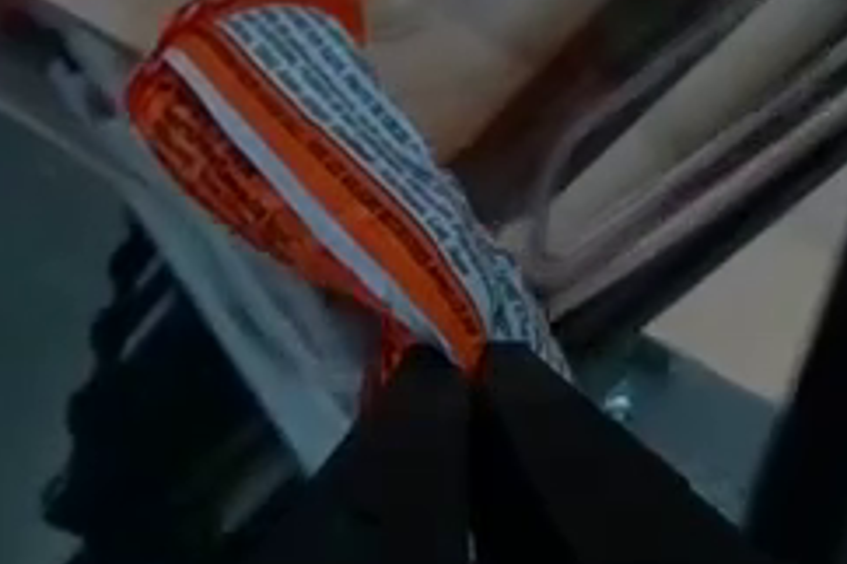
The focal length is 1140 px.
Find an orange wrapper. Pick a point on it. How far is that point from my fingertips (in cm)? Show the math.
Where the fingertips would meet: at (443, 380), depth: about 10.9 cm
Orange wrapper: at (393, 296), depth: about 10.8 cm
Ahead = object depth - fingertip depth = 10.8 - 10.9 = -0.1 cm
Right of the fingertips: about -0.5 cm
Down from the fingertips: about -0.8 cm
Straight-line distance = sqrt(ahead^2 + right^2 + down^2) = sqrt((-0.1)^2 + (-0.5)^2 + (-0.8)^2) = 0.9 cm
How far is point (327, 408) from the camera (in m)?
0.27
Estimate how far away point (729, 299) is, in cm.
34.2
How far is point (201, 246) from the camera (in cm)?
28.5
